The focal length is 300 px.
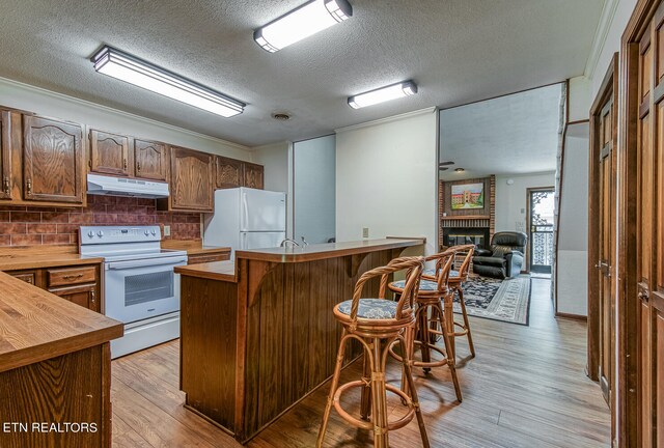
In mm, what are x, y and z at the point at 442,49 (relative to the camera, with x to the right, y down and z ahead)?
(802, -1268, 2209)

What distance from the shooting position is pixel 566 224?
3531 mm

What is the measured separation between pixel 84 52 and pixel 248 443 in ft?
9.18

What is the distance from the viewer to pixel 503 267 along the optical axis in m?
6.44

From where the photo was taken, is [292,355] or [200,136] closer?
[292,355]

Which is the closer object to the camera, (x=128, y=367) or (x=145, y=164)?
(x=128, y=367)

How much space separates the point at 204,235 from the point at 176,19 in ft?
9.36

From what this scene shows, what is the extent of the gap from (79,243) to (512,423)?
3.90 m

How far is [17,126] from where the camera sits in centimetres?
251

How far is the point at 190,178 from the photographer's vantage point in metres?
3.76

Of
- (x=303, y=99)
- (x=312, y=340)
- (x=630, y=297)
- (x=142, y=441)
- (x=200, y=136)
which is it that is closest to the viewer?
(x=630, y=297)

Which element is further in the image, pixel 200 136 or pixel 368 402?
pixel 200 136

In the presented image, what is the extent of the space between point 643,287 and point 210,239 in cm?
410

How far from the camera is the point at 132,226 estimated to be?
11.4ft

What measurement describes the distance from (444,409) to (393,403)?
0.31 m

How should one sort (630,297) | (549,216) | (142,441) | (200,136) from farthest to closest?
(549,216) → (200,136) → (142,441) → (630,297)

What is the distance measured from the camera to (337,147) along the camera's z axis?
4.02 metres

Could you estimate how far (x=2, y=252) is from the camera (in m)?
2.62

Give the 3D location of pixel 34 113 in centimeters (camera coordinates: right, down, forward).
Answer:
(-257, -96, 263)

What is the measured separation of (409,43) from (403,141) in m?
1.43

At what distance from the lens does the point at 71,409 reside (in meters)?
0.76

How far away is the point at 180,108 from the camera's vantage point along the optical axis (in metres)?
3.22

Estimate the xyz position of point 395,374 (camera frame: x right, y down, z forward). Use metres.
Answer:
(0.49, 1.17, 2.36)
